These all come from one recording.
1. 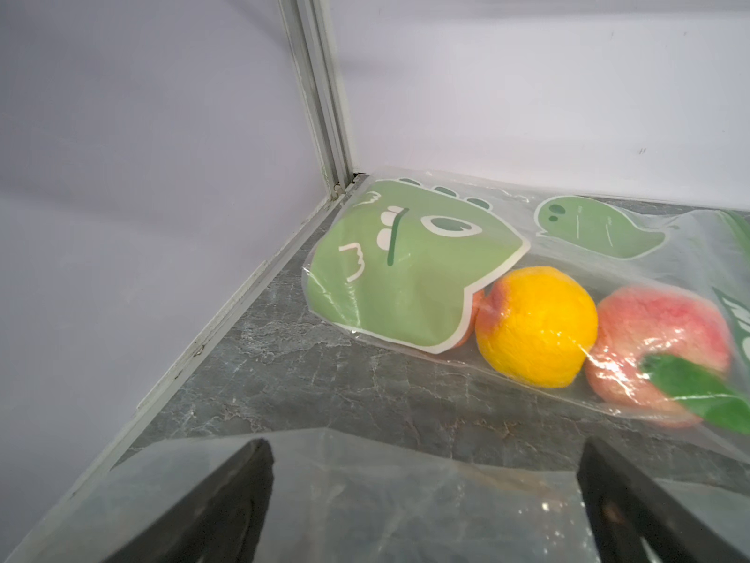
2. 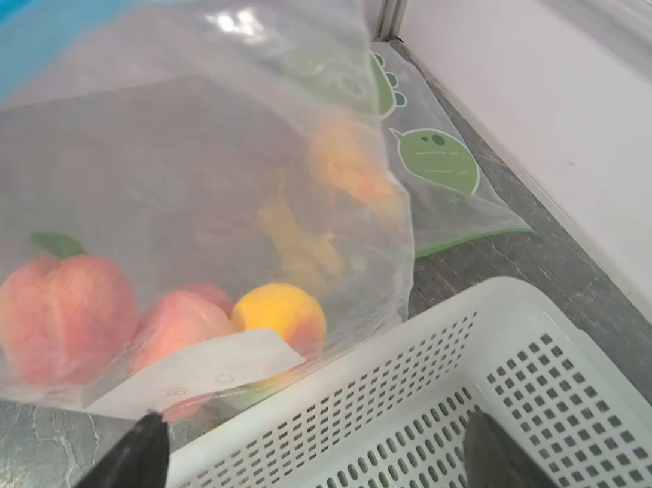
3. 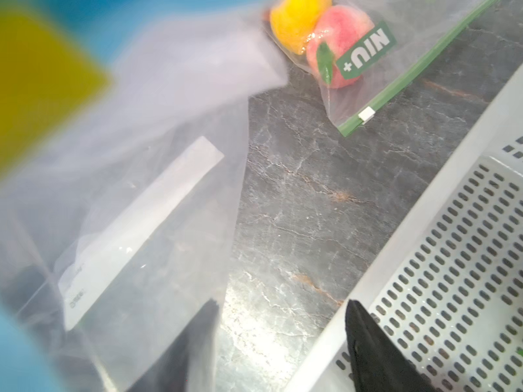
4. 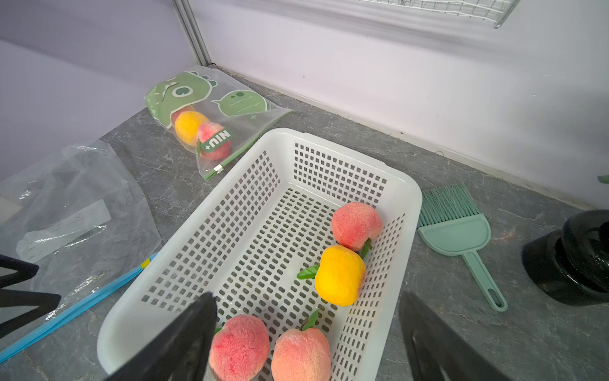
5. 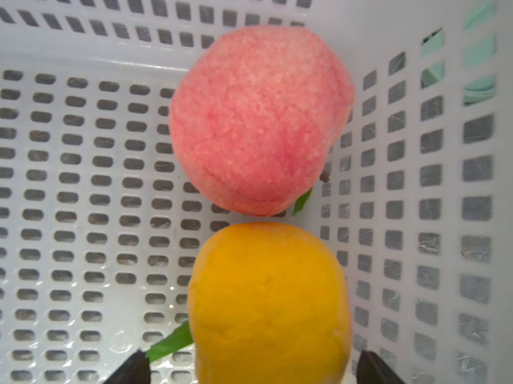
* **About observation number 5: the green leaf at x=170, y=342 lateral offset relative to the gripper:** 40 mm left
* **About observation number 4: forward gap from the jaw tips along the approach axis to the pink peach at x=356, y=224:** 191 mm
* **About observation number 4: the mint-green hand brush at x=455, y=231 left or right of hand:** Right
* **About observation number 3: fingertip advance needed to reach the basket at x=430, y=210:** 66 mm
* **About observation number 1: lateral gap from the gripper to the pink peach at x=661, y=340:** 126 mm right
